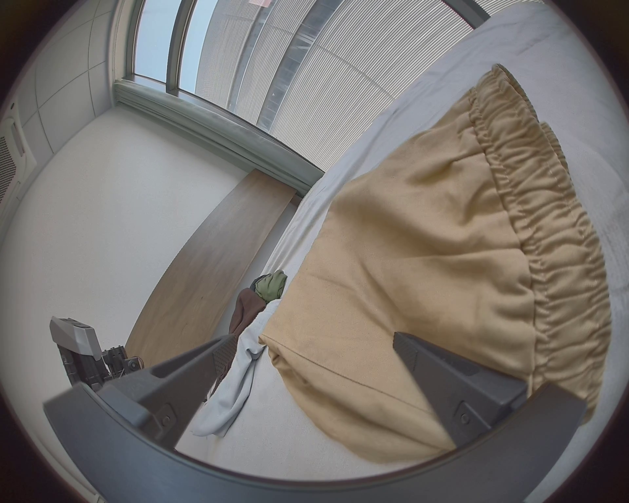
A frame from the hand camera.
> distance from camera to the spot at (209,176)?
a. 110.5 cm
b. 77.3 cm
a
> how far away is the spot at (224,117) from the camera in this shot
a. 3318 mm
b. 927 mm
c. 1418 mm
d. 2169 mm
b
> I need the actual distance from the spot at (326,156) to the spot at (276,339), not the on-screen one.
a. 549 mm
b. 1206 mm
b
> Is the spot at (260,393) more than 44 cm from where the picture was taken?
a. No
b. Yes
a
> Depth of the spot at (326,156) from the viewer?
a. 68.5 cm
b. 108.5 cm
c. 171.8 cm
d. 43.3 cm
b
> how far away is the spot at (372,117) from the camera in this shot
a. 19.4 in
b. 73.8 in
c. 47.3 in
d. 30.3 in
d
